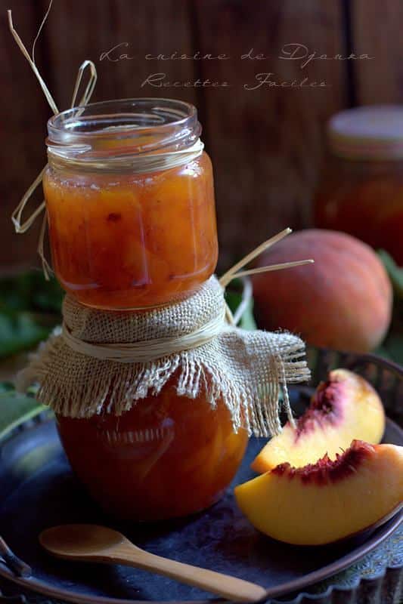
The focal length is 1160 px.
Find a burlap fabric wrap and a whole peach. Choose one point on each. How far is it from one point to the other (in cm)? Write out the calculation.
Burlap fabric wrap: at (193, 367), depth ≈ 44.9 cm
Whole peach: at (325, 291), depth ≈ 62.8 cm
Gap in the image plane ≈ 7.7 cm
Depth gap = 62.8 − 44.9 = 17.9 cm
Total distance = √(gap in the image plane² + depth gap²) = √(7.7² + 17.9²) = 19.5 cm
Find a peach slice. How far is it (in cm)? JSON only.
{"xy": [327, 423], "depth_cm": 49.0}
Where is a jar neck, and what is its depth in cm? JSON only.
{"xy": [125, 135], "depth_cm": 44.3}
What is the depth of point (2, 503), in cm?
49.0
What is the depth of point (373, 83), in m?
0.77
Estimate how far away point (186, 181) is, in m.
0.43
